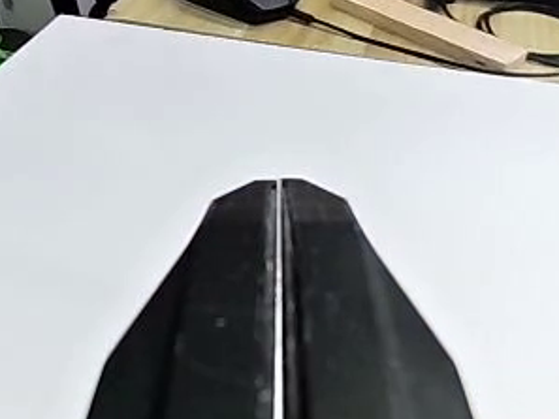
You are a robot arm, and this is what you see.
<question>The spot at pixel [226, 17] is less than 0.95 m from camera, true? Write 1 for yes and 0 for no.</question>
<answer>1</answer>
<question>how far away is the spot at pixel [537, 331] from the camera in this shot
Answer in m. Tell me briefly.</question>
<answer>About 0.205 m.</answer>
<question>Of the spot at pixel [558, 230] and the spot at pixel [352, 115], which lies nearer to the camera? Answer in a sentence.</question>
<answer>It looks like the spot at pixel [558, 230] is nearer.</answer>
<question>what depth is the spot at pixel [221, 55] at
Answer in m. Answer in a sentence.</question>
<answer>I'd estimate 0.337 m.</answer>
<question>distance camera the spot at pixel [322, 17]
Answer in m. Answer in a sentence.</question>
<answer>The depth is 0.381 m.</answer>
